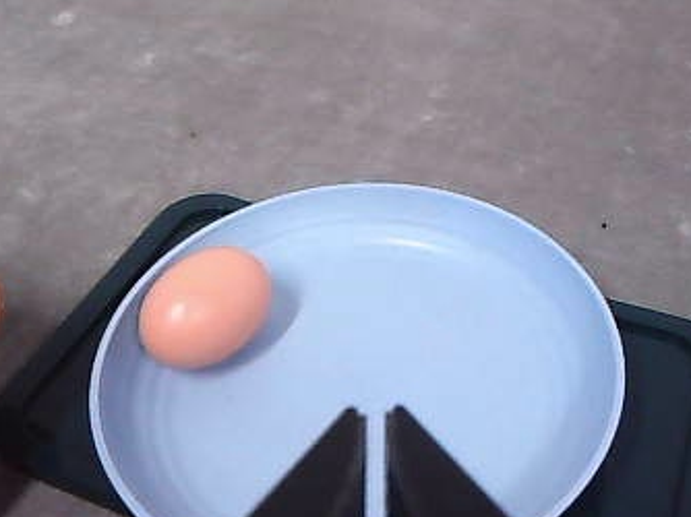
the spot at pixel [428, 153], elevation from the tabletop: 0 cm
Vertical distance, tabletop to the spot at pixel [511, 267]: 2 cm
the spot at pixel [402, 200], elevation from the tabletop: 3 cm
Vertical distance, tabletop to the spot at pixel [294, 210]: 3 cm
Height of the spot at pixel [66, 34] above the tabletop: 0 cm
